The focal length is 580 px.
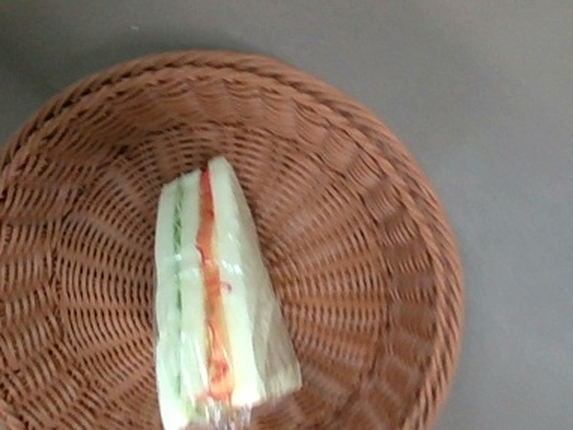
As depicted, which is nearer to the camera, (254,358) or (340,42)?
(254,358)

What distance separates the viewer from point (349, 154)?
1.096ft

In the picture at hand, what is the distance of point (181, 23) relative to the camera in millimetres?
369

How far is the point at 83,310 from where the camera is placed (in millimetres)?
385

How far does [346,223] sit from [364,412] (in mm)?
122

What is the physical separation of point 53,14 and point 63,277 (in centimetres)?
16.6

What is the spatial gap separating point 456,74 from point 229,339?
21.5 centimetres

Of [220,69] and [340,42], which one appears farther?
[340,42]

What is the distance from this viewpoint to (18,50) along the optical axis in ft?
1.242

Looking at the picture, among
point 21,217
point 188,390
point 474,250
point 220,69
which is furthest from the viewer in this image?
point 474,250

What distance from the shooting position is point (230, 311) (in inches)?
11.21

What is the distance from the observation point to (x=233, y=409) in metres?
0.263

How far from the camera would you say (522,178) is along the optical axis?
1.206ft

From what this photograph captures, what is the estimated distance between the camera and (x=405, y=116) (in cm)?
36.7

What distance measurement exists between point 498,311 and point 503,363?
3.6 centimetres

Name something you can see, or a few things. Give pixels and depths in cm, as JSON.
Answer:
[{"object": "sandwich", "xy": [212, 304], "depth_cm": 28.7}]

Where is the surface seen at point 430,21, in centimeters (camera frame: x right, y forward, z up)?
(8.9, 35.9, 11.8)

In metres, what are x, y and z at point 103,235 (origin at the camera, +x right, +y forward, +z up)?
(-0.117, 0.376, -0.013)
